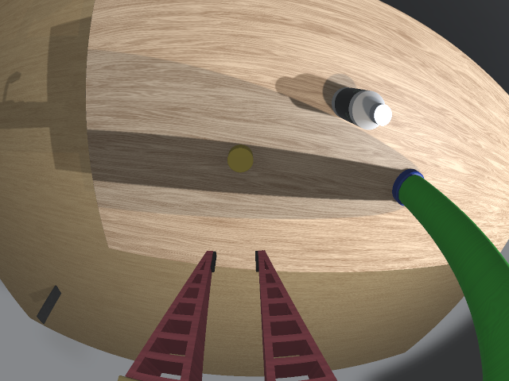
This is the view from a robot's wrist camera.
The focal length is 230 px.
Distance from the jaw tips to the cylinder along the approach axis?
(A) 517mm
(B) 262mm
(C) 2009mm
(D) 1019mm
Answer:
B
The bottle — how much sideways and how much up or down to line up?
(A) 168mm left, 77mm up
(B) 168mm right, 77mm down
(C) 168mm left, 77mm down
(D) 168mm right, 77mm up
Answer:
D
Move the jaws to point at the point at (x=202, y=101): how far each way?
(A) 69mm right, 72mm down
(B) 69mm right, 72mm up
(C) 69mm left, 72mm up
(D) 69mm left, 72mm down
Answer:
C
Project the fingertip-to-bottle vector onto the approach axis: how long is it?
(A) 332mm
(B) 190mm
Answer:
B
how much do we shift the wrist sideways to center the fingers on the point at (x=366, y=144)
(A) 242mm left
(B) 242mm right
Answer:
B
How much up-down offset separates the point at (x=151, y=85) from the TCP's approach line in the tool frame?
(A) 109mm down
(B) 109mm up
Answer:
B
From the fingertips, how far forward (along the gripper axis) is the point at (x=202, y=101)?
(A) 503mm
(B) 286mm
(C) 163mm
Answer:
B
